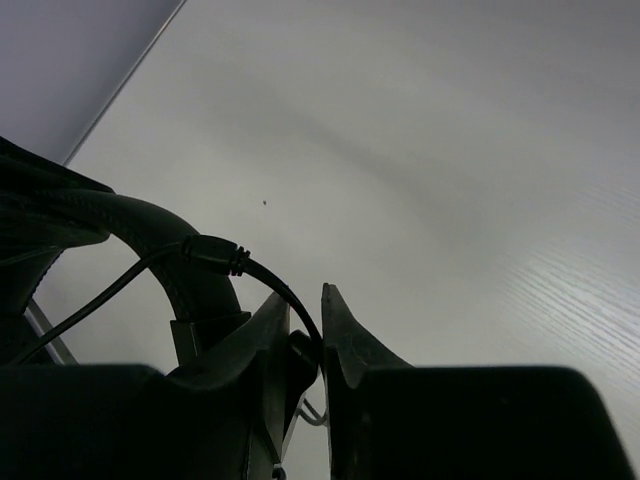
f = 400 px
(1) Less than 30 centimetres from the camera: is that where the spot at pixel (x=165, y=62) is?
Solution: no
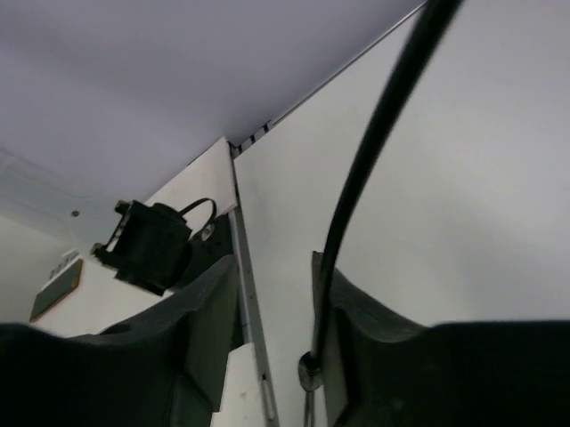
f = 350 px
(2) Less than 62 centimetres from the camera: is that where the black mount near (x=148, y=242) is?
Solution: yes
